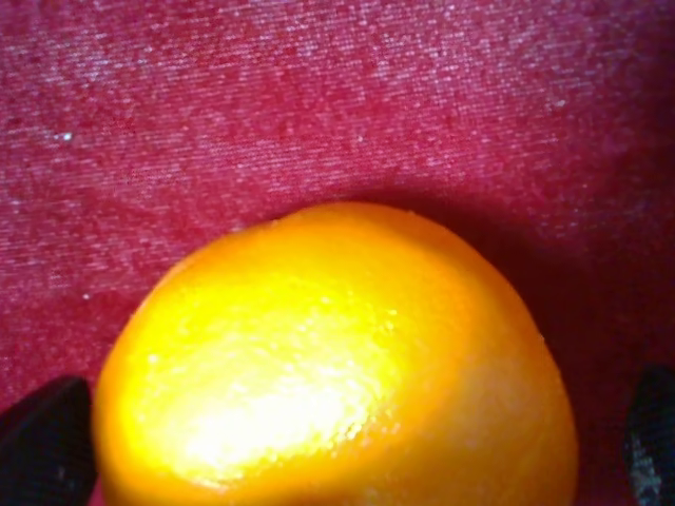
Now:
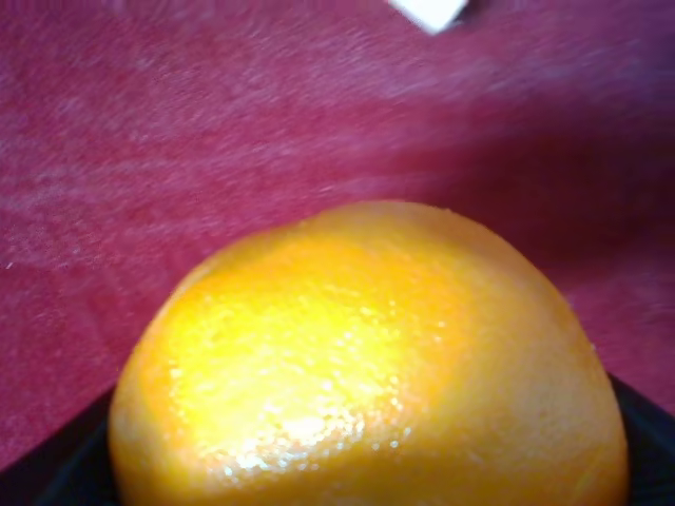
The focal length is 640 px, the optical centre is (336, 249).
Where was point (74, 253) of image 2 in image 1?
hidden
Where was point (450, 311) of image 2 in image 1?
moved
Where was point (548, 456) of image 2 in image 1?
moved
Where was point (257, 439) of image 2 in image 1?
moved
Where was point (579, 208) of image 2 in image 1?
out of view
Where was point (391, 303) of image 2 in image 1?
moved
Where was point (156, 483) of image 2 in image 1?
moved
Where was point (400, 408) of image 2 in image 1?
moved
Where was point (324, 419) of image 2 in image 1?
moved
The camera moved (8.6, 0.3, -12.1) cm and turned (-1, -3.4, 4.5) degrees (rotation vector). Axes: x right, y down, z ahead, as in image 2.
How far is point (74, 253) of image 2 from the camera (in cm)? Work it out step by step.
Same point in image 1: hidden, so can't triangulate
Depth ≈ 26.3 cm
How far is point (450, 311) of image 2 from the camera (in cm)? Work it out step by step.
Same point in image 1: it moved, so can't triangulate
Depth ≈ 7.5 cm
